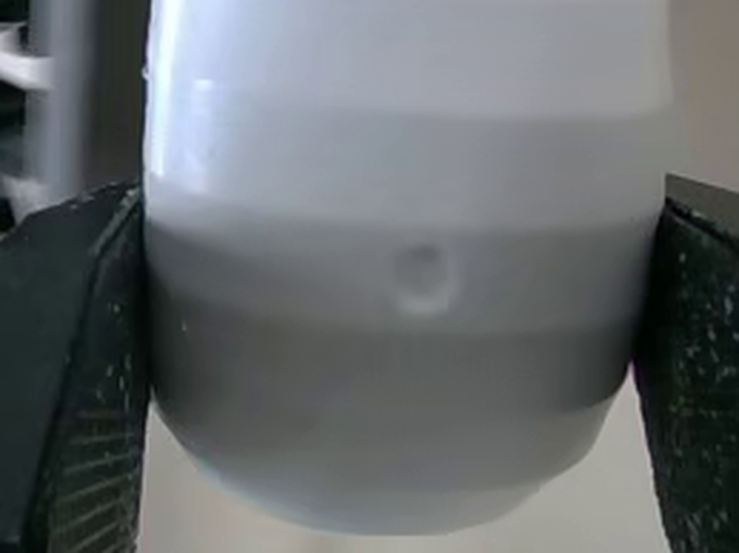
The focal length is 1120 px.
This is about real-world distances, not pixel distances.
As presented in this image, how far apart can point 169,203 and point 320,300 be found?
0.014m

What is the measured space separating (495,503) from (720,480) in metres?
0.018

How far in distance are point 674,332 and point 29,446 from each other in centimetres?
5.0

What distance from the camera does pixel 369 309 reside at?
0.081 m

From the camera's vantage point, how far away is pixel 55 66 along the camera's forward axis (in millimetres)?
157

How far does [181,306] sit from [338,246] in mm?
14

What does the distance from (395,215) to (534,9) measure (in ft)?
0.058

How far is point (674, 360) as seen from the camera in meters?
0.088

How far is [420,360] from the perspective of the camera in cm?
8.3

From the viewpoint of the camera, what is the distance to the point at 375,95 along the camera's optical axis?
0.250 feet

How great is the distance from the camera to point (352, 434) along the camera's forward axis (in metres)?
0.085

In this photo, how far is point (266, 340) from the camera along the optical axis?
3.26 inches

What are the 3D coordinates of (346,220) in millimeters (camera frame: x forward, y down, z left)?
(78, -4, 2)

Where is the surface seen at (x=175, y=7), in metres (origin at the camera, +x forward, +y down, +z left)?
(0.082, -0.020, 0.015)

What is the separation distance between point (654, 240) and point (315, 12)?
0.108 feet

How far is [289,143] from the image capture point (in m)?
0.077

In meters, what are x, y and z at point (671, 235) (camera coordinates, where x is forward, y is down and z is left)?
(0.087, -0.003, -0.023)

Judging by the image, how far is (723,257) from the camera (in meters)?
0.078
